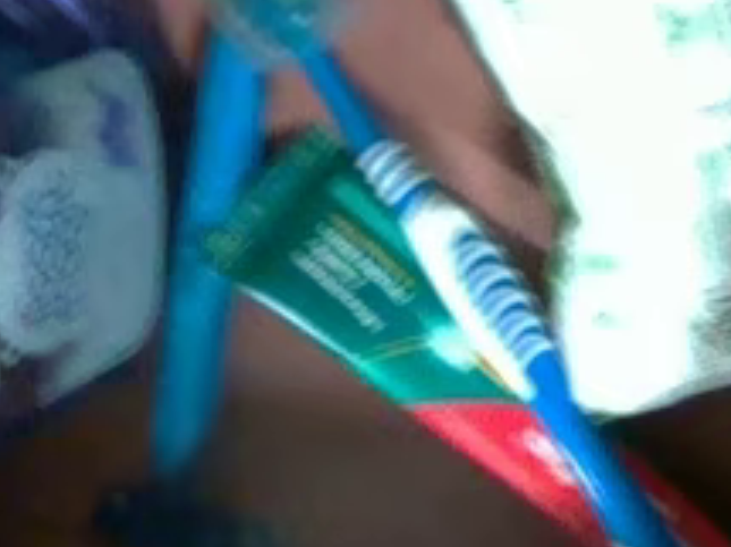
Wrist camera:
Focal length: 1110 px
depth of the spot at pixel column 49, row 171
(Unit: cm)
about 18.3 centimeters
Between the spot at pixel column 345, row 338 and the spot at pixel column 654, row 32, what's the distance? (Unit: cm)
about 8.3 centimeters
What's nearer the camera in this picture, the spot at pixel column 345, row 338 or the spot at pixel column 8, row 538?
the spot at pixel column 345, row 338
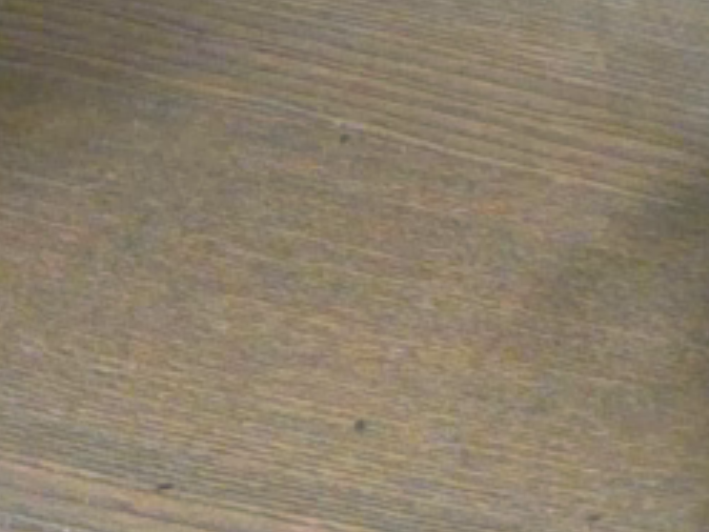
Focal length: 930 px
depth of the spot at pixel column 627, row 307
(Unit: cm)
about 33.1 centimeters
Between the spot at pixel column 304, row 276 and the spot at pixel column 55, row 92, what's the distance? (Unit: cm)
about 12.8 centimeters
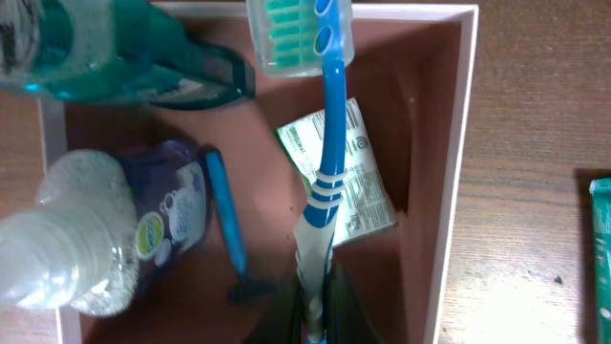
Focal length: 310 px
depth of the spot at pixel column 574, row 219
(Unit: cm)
about 20.8 centimeters
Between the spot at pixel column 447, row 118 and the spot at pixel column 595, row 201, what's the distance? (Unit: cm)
about 14.4 centimeters
